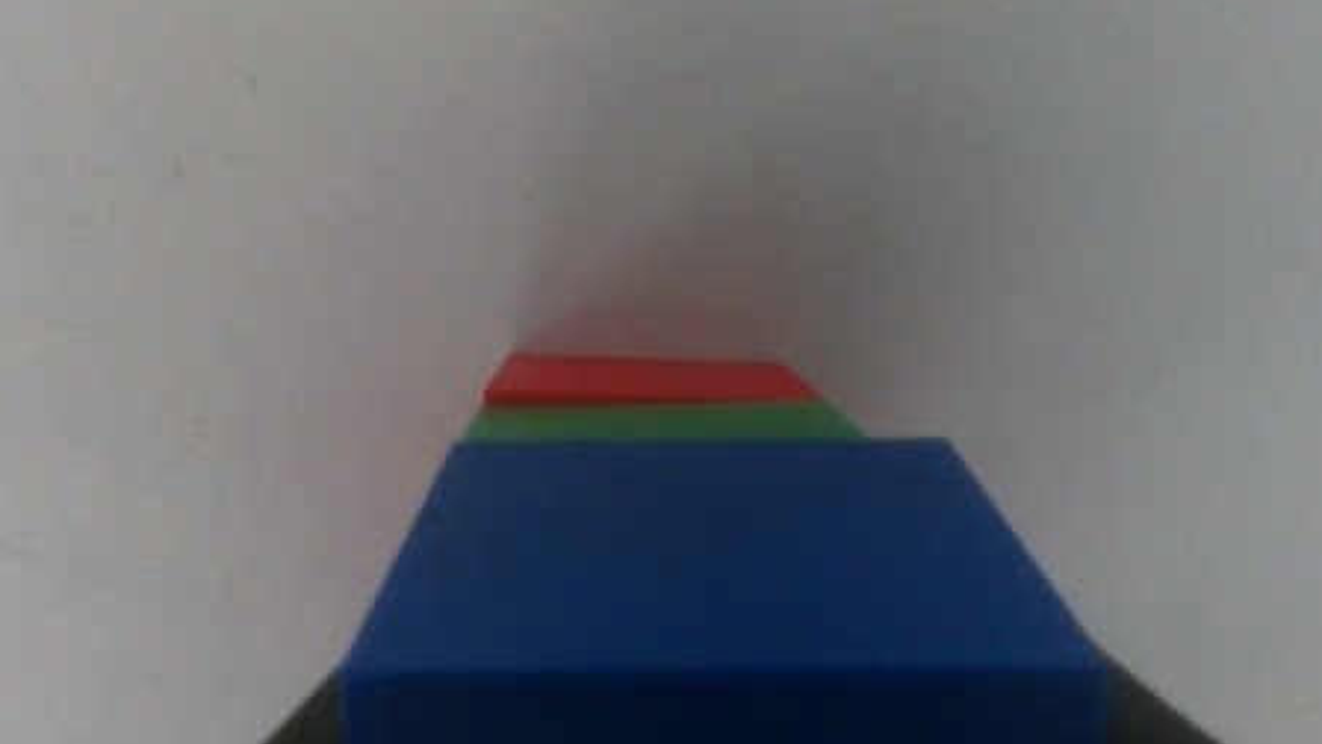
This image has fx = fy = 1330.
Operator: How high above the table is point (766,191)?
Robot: 0.0 cm
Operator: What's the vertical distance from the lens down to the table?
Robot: 24.4 cm
